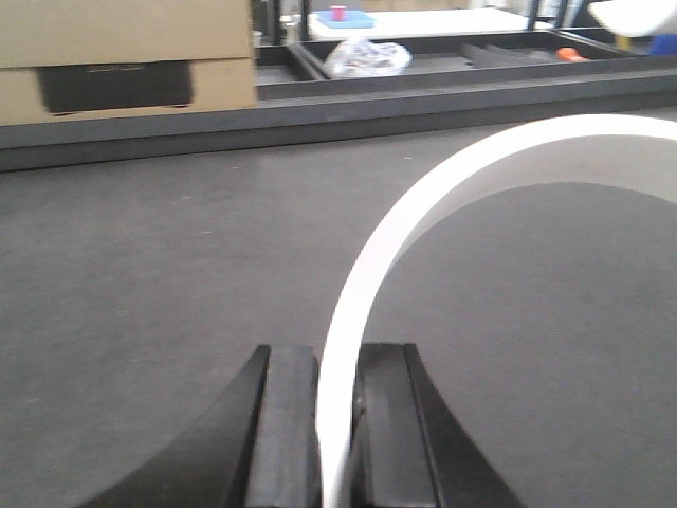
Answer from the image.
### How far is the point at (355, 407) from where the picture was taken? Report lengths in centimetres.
9.0 cm

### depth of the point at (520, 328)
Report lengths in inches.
22.0 in

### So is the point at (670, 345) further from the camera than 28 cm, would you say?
yes

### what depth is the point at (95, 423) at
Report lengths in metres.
0.475 m

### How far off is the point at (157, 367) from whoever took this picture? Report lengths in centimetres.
50.6 cm

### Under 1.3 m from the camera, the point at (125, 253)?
yes

